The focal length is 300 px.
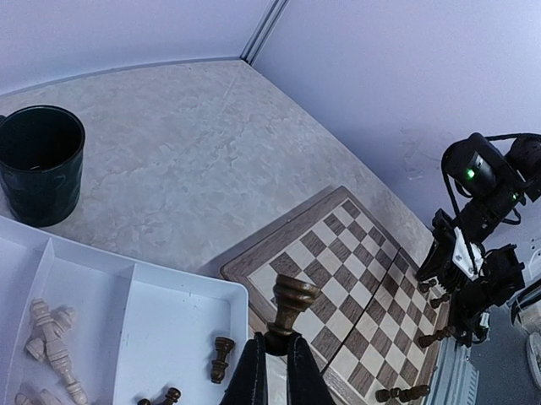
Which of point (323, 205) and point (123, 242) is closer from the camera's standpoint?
point (123, 242)

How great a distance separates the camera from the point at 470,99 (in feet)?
1.719

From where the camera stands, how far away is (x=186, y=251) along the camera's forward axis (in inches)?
11.95

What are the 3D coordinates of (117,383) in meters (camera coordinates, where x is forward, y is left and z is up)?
(0.187, 0.123, -0.145)

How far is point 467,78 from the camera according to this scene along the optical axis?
1.673 ft

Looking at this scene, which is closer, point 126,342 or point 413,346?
point 126,342

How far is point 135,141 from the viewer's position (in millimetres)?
362

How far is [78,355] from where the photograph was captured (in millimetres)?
184

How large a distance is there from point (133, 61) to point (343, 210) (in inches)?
18.53

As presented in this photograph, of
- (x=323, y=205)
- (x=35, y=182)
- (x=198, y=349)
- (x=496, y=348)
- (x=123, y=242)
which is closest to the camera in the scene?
(x=35, y=182)

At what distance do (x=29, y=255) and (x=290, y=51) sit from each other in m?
0.720

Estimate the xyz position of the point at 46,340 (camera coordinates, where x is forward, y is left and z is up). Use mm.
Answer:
(164, 170, -104)

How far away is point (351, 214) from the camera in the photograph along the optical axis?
17.67 inches

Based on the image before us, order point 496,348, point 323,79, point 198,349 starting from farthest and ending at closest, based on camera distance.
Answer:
point 323,79
point 496,348
point 198,349

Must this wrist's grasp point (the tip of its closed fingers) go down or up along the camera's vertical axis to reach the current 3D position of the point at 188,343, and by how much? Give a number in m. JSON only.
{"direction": "down", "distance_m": 0.075}

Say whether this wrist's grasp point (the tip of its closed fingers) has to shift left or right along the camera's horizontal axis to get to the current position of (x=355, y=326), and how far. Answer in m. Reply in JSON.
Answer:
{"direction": "right", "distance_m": 0.094}

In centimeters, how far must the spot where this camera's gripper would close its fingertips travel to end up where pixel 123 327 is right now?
16.7

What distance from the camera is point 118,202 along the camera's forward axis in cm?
29.7

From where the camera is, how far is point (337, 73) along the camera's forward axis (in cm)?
67.0

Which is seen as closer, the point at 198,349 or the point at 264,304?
the point at 198,349

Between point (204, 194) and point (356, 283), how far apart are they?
22.0 centimetres

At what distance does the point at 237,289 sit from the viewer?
26.7 cm

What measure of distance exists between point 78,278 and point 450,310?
1.896 ft

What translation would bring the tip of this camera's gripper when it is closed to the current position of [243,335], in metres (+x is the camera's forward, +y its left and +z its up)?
(0.145, 0.025, -0.063)

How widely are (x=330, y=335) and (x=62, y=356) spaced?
253 mm

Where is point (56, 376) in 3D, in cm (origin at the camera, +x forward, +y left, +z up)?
(16.2, 16.7, -13.5)

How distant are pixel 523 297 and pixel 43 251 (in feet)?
3.283
